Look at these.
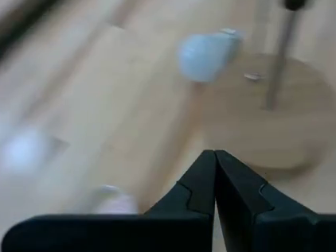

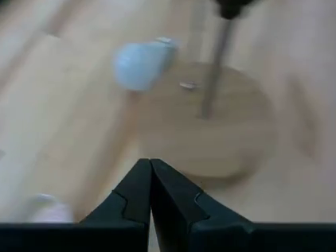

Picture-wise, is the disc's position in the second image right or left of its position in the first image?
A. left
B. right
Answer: A
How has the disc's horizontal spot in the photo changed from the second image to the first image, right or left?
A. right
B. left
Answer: A
